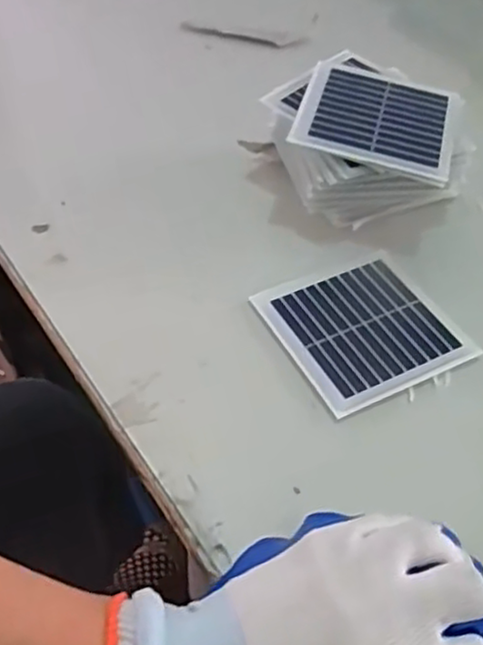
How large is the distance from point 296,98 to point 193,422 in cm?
22.0

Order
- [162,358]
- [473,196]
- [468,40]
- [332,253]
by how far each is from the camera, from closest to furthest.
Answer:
[162,358] < [332,253] < [473,196] < [468,40]

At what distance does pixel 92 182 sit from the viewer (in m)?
0.49

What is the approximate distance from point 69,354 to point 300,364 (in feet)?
0.42

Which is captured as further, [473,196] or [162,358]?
[473,196]

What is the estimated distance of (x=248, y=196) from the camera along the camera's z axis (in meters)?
0.47

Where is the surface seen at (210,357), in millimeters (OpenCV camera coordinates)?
(-17, 20, 376)

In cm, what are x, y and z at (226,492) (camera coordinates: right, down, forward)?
(-0.7, 8.0, 32.1)

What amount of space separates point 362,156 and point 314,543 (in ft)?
0.76

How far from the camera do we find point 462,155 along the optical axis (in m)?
0.42

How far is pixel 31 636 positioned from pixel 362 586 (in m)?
0.12

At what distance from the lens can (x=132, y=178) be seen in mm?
488

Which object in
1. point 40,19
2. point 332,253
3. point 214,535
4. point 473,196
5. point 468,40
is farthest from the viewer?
point 40,19

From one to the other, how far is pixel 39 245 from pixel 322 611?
0.29 metres

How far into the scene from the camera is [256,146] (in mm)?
489

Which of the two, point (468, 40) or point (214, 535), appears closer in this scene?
point (214, 535)

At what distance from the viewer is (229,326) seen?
393mm

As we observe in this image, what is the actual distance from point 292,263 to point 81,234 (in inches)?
5.37

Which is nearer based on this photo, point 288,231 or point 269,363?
point 269,363

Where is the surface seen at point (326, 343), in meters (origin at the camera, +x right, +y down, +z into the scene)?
(0.047, 0.012, 0.380)

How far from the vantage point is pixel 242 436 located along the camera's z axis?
342 mm

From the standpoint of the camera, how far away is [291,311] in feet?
1.30

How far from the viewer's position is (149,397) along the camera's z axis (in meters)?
0.35
